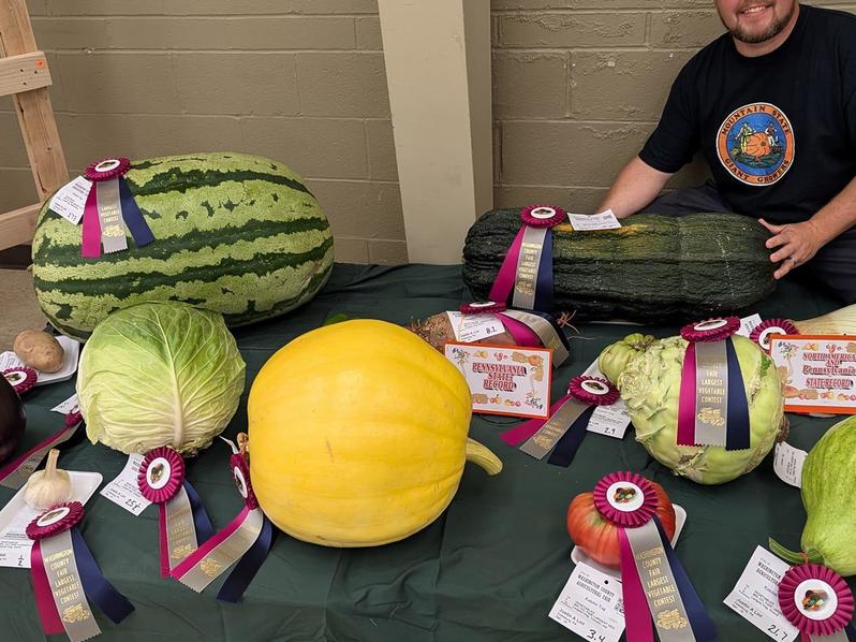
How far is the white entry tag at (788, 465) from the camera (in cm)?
160.8
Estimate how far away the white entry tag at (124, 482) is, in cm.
172.2
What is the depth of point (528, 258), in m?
2.303
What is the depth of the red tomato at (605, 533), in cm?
143.0
